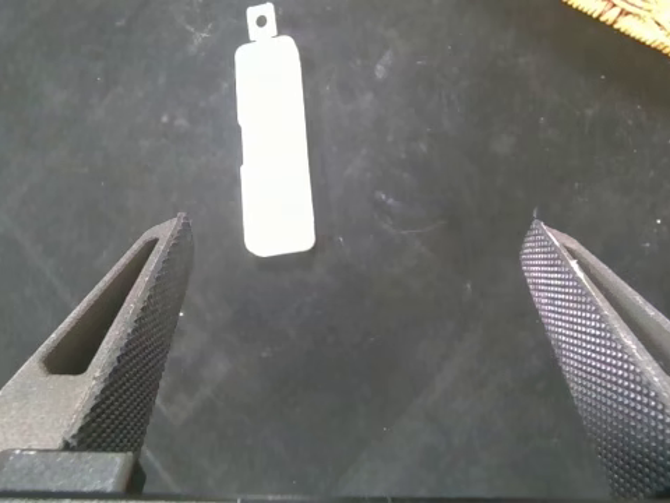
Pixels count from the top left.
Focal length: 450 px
Tell me the distance between the surface at (390,97) and the case seen at (271,147). Round it. Tell me briefly.
About 7 cm.
Tell me the distance between the surface at (556,185) and the surface at (415,477). Round it. Tell me briefly.
About 16 cm.
Tell me the distance between the surface at (60,358) and the surface at (212,426). Round it. Tell me briefly.
About 18 cm.
Tell me the distance between the surface at (508,414) and the surface at (342,148). Round it. Tell me briefly.
About 16 cm.
Compute the depth of the case seen at (271,147) in camera coordinates. Round it. Tell me briefly.
Approximately 26 cm.
Compute the depth difference, the surface at (342,148) minus the surface at (508,414). Round it. Answer in a sentence.
The surface at (342,148) is farther by 4 cm.
Where along the depth axis is the surface at (556,185), counting from the camera? Round it. Tell me briefly.
Maybe 23 cm.
The surface at (390,97) or the surface at (415,477): which one is farther away from the camera? Answer in a sentence.
The surface at (390,97) is farther.
